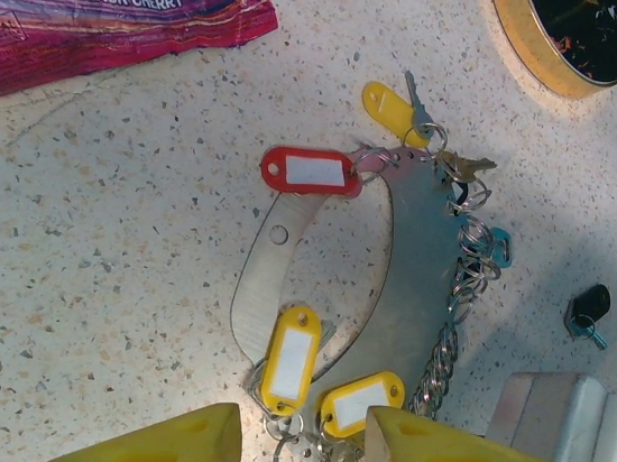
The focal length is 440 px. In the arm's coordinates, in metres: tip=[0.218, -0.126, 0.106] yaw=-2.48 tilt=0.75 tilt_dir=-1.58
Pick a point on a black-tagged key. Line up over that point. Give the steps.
Black-tagged key: at (586, 308)
Where the gripper would land: (184, 370)
Gap right in the picture: about 0.279 m
Gap up in the picture: about 0.026 m
Picture right, in the arm's axes = (cos(yaw), sin(yaw)) = (cos(-2.48), sin(-2.48)) = (-0.789, -0.614)
Picture up, in the arm's axes = (-sin(yaw), cos(yaw)) = (0.614, -0.789)
Move = gap right * picture right + gap up * picture up = 0.279 * (-0.789, -0.614) + 0.026 * (0.614, -0.789) = (-0.204, -0.192) m
Target = tip + move = (0.218, -0.126) + (-0.204, -0.192) = (0.014, -0.318) m
Distance to move = sqrt((-0.204)^2 + (-0.192)^2) = 0.280 m
Lined up to begin with (within 0.02 m)? 0.280 >= 0.02, so no
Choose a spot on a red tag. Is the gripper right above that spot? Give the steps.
Red tag: at (312, 172)
Where the gripper would land: (184, 370)
Gap right in the picture: about 0.058 m
Gap up in the picture: about 0.091 m
Picture right, in the arm's axes = (cos(yaw), sin(yaw)) = (cos(-2.48), sin(-2.48)) = (-0.789, -0.614)
Picture up, in the arm's axes = (-sin(yaw), cos(yaw)) = (0.614, -0.789)
Move = gap right * picture right + gap up * picture up = 0.058 * (-0.789, -0.614) + 0.091 * (0.614, -0.789) = (0.010, -0.107) m
Target = tip + move = (0.218, -0.126) + (0.010, -0.107) = (0.228, -0.233) m
Distance to move = sqrt(0.010^2 + (-0.107)^2) = 0.107 m
Lined up (within 0.02 m)? 0.107 >= 0.02, so no
